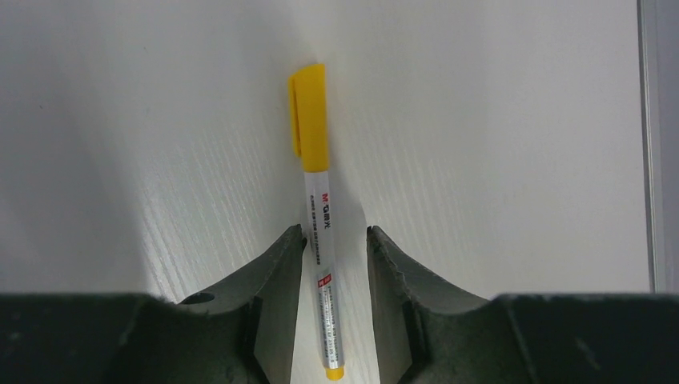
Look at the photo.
quick q: the surface at (565, 238) under 0.1 meters from the cam? (Y/N)
Answer:
N
Range to the surface at (604, 118) in m? Just the number.
Answer:
0.182
Less than 0.2 meters between the lens and the surface at (60, 164)? (Y/N)
Answer:
Y
What is the distance between the surface at (604, 118) and the surface at (60, 164), measured point to point in m? Just the number.
Answer:
0.252
Find the distance between the surface at (280, 217) and the camera. Measure in m. Just the number.
Answer:
0.150
